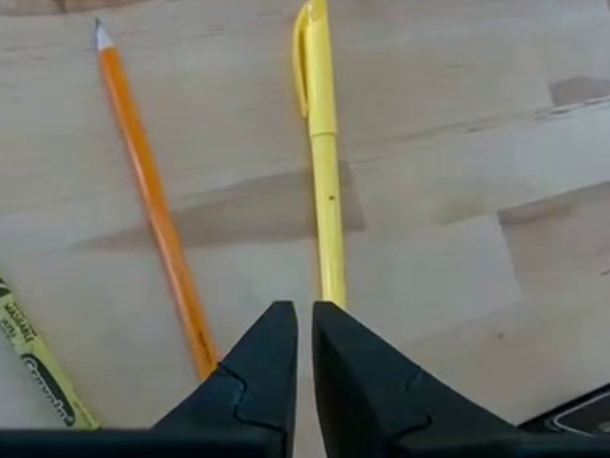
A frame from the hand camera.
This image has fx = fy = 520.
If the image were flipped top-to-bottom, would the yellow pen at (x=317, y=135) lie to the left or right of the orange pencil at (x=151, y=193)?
Right
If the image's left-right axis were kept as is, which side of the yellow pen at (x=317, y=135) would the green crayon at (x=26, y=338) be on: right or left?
Left
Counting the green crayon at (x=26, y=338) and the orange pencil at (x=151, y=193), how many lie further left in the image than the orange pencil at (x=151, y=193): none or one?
One
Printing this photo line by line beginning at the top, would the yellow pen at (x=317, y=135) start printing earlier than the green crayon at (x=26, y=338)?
Yes
